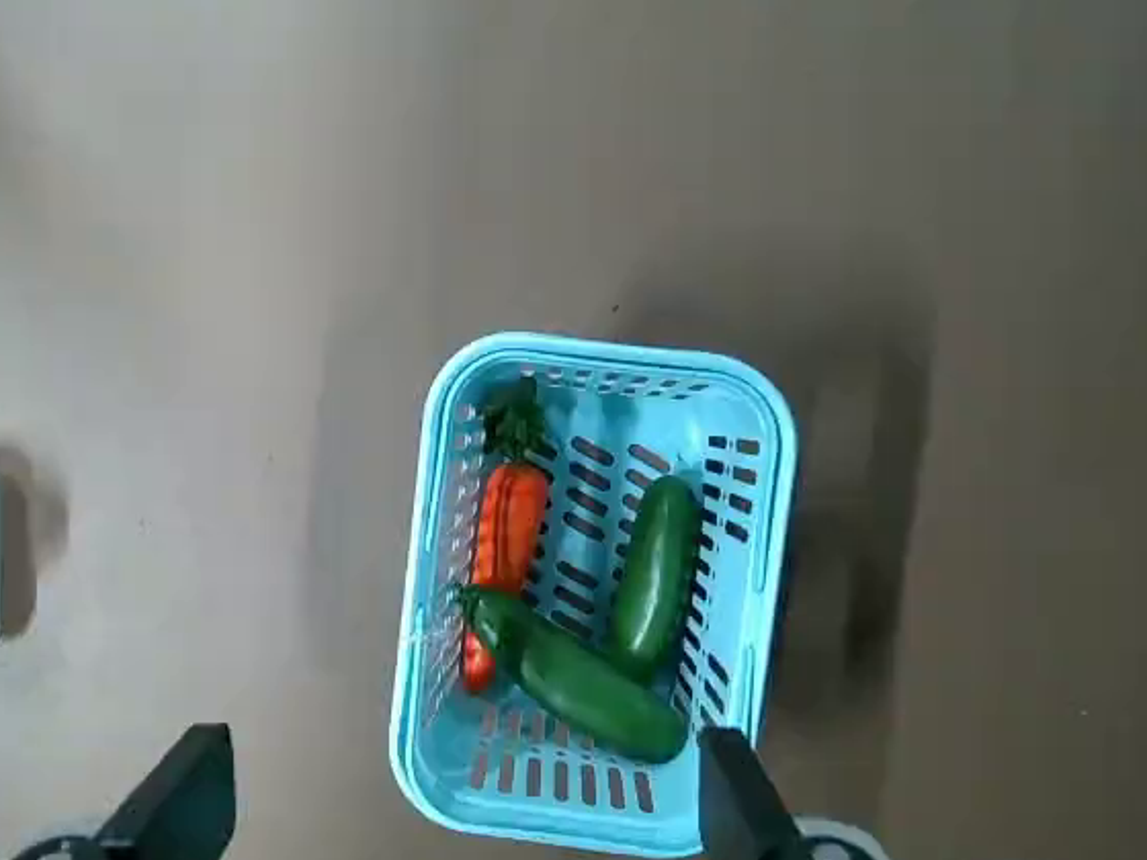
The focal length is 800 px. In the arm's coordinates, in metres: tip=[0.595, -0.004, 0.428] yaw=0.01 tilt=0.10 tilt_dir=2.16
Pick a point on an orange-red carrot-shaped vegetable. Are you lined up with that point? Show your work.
Orange-red carrot-shaped vegetable: pixel (508, 527)
Going straight down, the gripper lands at: (535, 516)
Offset right in the image ≈ -0.018 m
Offset up in the image ≈ -0.006 m
Image right, in the arm's axes = (cos(yaw), sin(yaw)) = (cos(0.01), sin(0.01)) = (1.000, 0.010)
Image up, in the arm's axes = (-sin(yaw), cos(yaw)) = (-0.010, 1.000)
Move = offset right × image right + offset up × image up = -0.018 × (1.000, 0.010) + (-0.006) × (-0.010, 1.000) = (-0.018, -0.006) m
New position = tip + move = (0.595, -0.004) + (-0.018, -0.006) = (0.577, -0.010) m
Length of the move = √((-0.018)² + (-0.006)²) = 0.019 m
Lined up (within 0.02 m)? 0.019 < 0.02, so yes
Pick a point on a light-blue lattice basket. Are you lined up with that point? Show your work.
Light-blue lattice basket: pixel (439, 639)
Going straight down, the gripper lands at: (535, 516)
Offset right in the image ≈ -0.058 m
Offset up in the image ≈ -0.068 m
Image right, in the arm's axes = (cos(yaw), sin(yaw)) = (cos(0.01), sin(0.01)) = (1.000, 0.010)
Image up, in the arm's axes = (-sin(yaw), cos(yaw)) = (-0.010, 1.000)
Move = offset right × image right + offset up × image up = -0.058 × (1.000, 0.010) + (-0.068) × (-0.010, 1.000) = (-0.057, -0.069) m
New position = tip + move = (0.595, -0.004) + (-0.057, -0.069) = (0.538, -0.073) m
Length of the move = √((-0.057)² + (-0.069)²) = 0.089 m
Lined up (within 0.02 m)? 0.089 ≥ 0.02, so no
